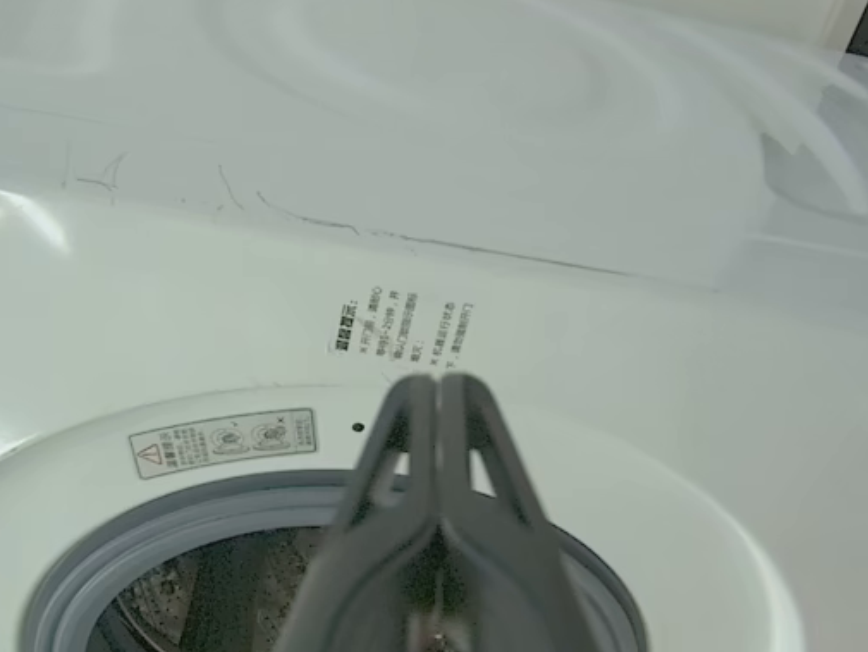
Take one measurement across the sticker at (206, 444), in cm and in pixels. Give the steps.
Physical span ≈ 8.1 cm
Opposite edges: (133, 456), (313, 427)
Span in pixels = √((313 - 133)² + (456 - 427)²) = 182 px
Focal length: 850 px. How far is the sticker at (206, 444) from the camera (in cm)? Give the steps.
Depth = focal length · physical span / span in pixels = 850 · 8.1 / 182 = 37.8 cm
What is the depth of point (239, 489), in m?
0.389
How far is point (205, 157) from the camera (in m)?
0.312
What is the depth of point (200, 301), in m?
0.304
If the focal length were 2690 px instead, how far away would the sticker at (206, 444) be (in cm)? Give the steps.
Depth = focal length · physical span / span in pixels = 2690 · 8.1 / 182 = 119.7 cm
